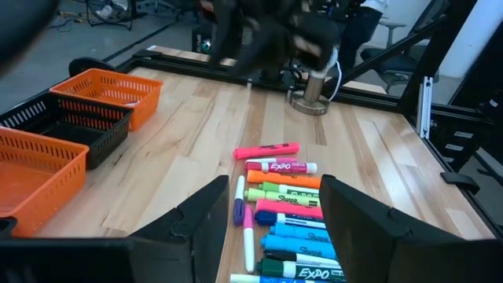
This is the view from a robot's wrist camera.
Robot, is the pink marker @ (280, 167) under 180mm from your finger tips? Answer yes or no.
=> No.
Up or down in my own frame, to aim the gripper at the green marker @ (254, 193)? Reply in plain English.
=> For pointing at the green marker @ (254, 193), the required vertical shift in gripper coordinates is down.
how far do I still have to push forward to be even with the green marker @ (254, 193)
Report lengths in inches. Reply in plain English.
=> Along the gripper's pointing direction, the green marker @ (254, 193) lies ahead of the fingertips by 8.4in.
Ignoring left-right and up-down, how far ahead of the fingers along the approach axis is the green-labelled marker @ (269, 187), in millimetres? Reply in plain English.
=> The forward distance from the fingertips along the tool axis to the green-labelled marker @ (269, 187) is 229mm.
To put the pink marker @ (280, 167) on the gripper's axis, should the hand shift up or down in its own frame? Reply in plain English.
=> To aim directly at the pink marker @ (280, 167), the end effector must shift, in its own frame, down.
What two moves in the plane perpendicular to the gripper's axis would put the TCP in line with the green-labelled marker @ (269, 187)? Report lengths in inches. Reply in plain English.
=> Aligning the claw with the green-labelled marker @ (269, 187) in gripper coordinates takes 0.5in right and 5.1in down.
